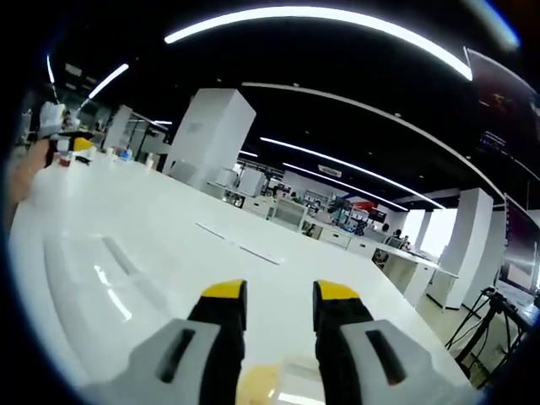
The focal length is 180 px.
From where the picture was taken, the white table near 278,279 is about 1.2 feet away.
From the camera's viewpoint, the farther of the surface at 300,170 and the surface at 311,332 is the surface at 300,170.
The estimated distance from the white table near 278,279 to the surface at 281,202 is 6.8 feet.
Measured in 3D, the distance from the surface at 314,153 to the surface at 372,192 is 6.3 feet.
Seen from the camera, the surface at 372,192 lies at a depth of 14.5 feet.
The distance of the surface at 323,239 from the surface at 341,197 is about 8.2 feet.
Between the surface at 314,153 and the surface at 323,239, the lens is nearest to the surface at 323,239.
